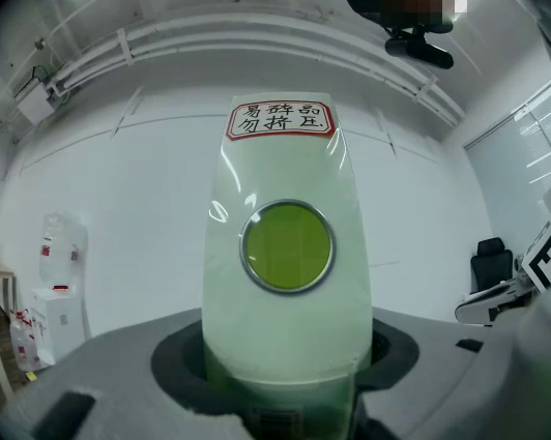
Checking: how far is the surface at (x=366, y=119) from my camera right now, in cm? A rough figure will do. Leave out the unit. 129
Guess how far the surface at (x=430, y=215) is from the lens. Measure in cm. A rough figure will do. Leave out the unit. 105
Would the surface at (x=165, y=150) be more than 50 cm from the camera in this shot? Yes.
Q: distance between the surface at (x=176, y=235) and the surface at (x=392, y=130), in cm? A rough figure will do. Leave out the unit. 215
Guess how far the surface at (x=392, y=130) is from the lens. Measure in cm. A rough figure will do. Leave out the unit. 131
does the camera sit more than 190 cm from the surface at (x=409, y=311) No.
Is the surface at (x=382, y=296) in excess of 200 cm from the lens? No.
